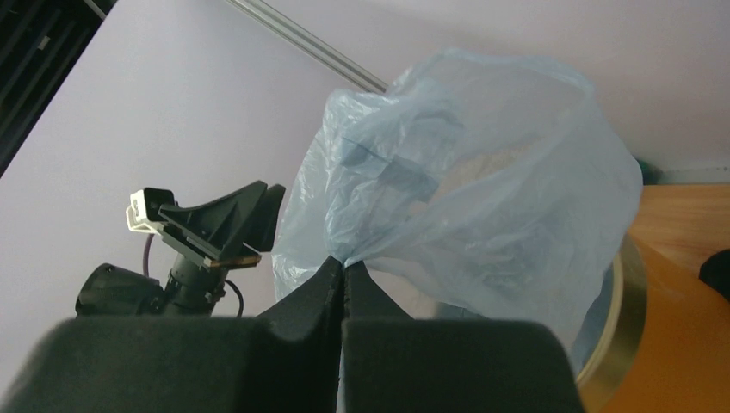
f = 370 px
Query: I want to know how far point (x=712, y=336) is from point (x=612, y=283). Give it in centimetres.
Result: About 11.2 centimetres
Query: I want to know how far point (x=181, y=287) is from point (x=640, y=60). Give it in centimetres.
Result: About 56.7 centimetres
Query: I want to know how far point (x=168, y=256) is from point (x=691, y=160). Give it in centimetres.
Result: About 92.1 centimetres
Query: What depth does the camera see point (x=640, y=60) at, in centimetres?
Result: About 41.8 centimetres
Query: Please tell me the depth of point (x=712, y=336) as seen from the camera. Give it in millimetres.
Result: About 281 millimetres
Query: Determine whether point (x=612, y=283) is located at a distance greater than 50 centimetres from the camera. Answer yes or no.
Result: No
